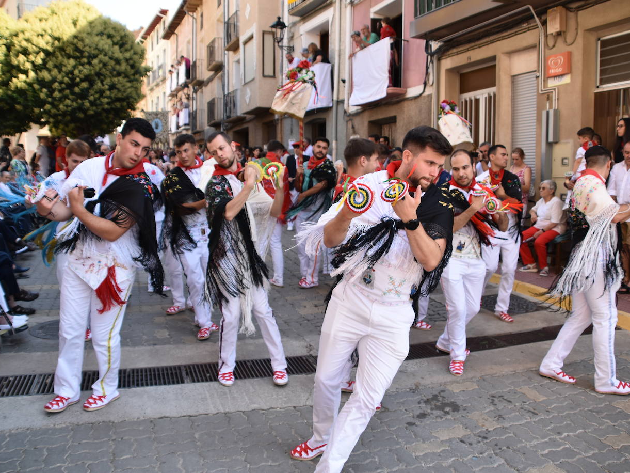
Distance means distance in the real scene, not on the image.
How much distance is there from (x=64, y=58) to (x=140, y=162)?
49.5ft

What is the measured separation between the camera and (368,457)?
10.1ft

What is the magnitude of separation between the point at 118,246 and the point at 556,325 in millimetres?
4673

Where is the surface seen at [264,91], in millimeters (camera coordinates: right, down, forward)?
(-2010, -5817, 21029)

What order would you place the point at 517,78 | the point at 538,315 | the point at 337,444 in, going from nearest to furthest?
the point at 337,444 < the point at 538,315 < the point at 517,78

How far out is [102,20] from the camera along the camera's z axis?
17.0m

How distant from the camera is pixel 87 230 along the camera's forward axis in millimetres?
3540

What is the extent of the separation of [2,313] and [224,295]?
228cm

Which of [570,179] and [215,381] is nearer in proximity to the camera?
[215,381]

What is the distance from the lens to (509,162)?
1002 cm

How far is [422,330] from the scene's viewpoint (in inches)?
221

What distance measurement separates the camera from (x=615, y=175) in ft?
23.4

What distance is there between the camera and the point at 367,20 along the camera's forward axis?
14.2m

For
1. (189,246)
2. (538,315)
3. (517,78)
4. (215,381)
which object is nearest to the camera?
(215,381)

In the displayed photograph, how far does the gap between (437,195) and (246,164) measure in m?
1.81

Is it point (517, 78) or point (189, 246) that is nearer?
point (189, 246)

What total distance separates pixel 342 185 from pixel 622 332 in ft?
11.0

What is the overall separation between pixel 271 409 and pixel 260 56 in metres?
19.1

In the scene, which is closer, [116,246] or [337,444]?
[337,444]

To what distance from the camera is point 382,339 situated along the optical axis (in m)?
2.64

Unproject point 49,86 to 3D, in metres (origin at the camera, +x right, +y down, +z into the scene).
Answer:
(-8.19, -4.63, 16.25)

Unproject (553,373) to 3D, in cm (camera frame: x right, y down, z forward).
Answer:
(195, 112, 425)

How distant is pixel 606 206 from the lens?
3.92m
